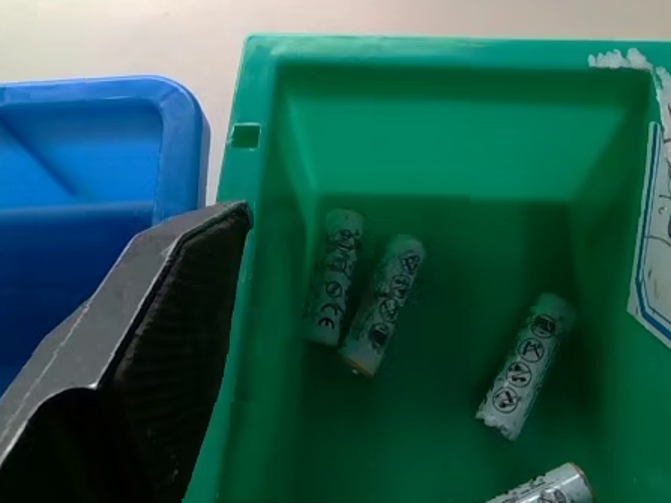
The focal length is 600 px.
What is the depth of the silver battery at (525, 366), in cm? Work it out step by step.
Physical size ≈ 4.6 cm
Edges: (495, 427), (560, 299)
Size in the image = √((560 − 495)² + (427 − 299)²) = 144 px
Distance = focal length × physical size / size in the image = 600 × 4.6 / 144 = 19.2 cm
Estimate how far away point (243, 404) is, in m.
0.130
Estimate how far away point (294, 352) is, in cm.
18.9
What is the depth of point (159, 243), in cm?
7.3
